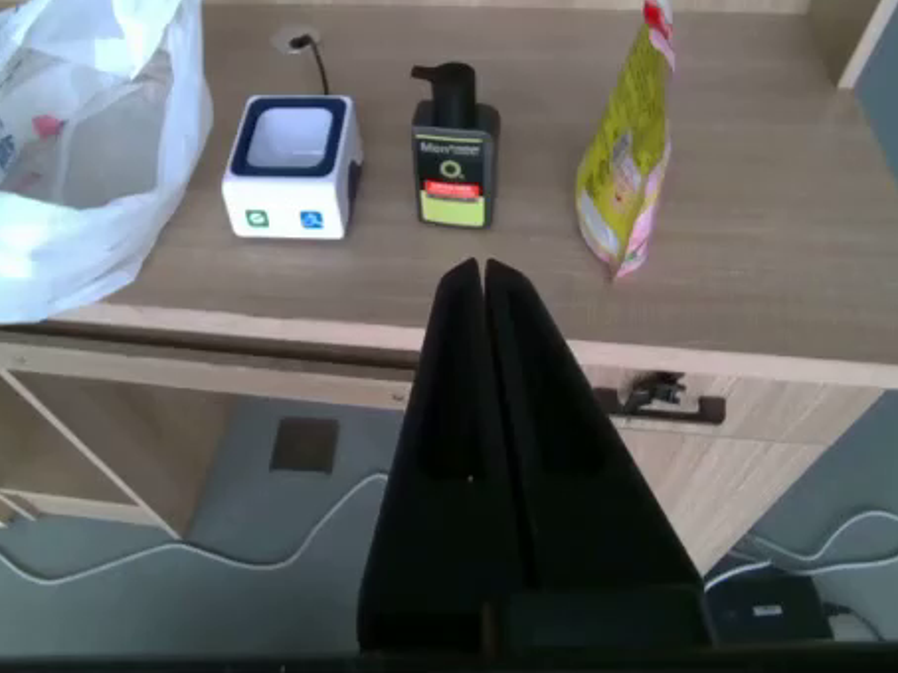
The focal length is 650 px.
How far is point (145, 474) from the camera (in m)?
1.017
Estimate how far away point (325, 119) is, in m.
0.541
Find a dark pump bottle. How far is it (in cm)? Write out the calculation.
Location: (455, 127)
Endpoints: (412, 144), (495, 144)
Span in the image = 495 - 412 = 83 px
Physical span ≈ 6.2 cm
Depth = focal length × physical span / span in the image = 650 × 6.2 / 83 = 48.6 cm
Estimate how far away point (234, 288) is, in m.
0.506
